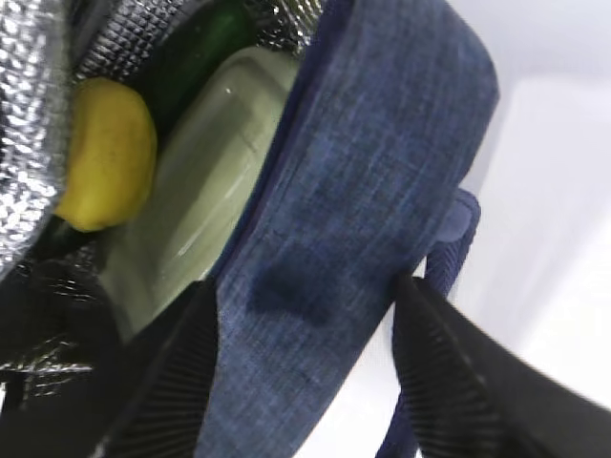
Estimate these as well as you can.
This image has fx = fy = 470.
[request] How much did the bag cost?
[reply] The photo can't show what the bag cost.
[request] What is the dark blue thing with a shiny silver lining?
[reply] An insulated fabric bag
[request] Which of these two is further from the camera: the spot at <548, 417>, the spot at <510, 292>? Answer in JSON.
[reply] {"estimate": "spot at <510, 292>"}
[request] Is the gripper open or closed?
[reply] The gripper is open, with a gap between its two dark fingers.
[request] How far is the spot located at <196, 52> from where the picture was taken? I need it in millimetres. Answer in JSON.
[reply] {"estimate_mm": 250}
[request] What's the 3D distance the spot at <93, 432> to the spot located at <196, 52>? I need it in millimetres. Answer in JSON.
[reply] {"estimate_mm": 223}
